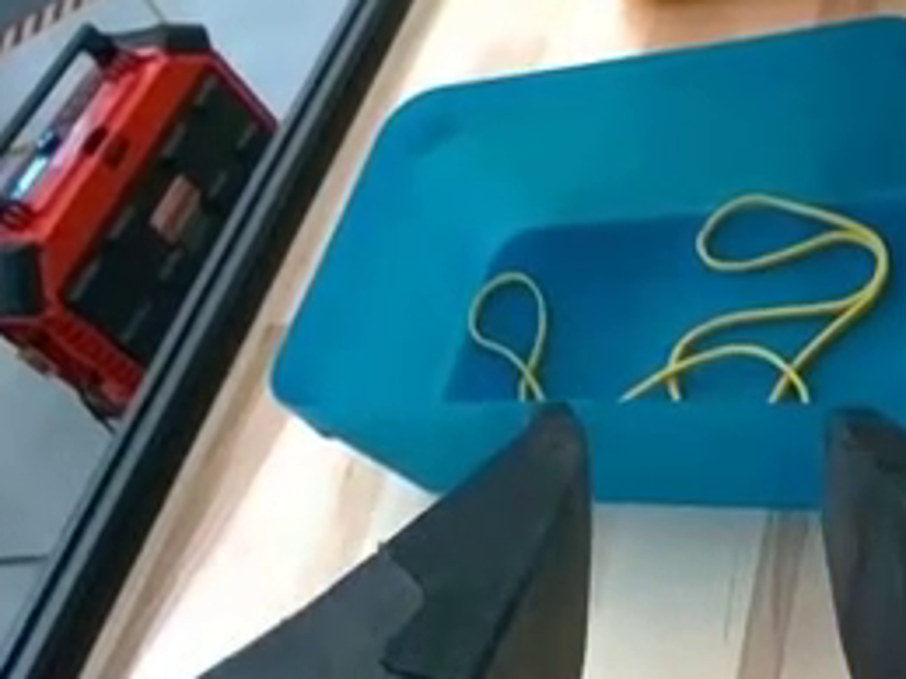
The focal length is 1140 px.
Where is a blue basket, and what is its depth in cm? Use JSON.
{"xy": [550, 176], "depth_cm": 39.6}
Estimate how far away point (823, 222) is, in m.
0.363
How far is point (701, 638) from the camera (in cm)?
29.7
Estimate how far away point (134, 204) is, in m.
1.621
